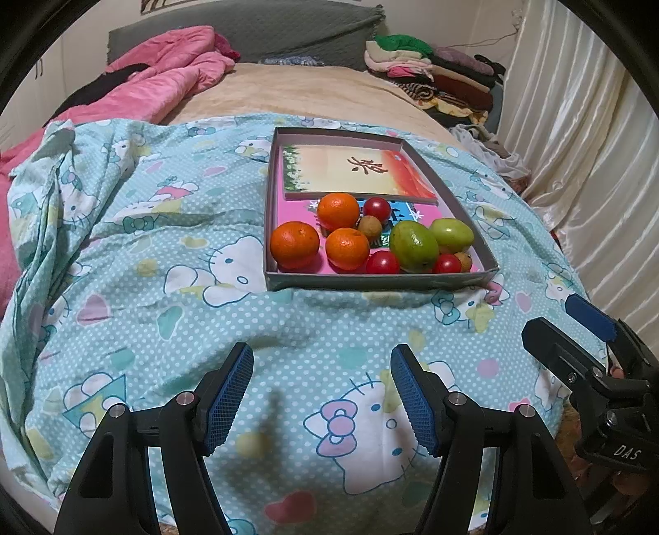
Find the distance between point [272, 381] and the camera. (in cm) Approx. 16.1 centimeters
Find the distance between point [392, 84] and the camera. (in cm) Approx. 117.2 centimeters
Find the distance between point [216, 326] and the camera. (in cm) Approx. 16.1 centimeters
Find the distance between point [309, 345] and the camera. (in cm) Approx. 18.2 centimeters
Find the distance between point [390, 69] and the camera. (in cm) Approx. 113.6 centimeters
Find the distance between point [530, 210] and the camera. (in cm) Approx. 38.2 centimeters
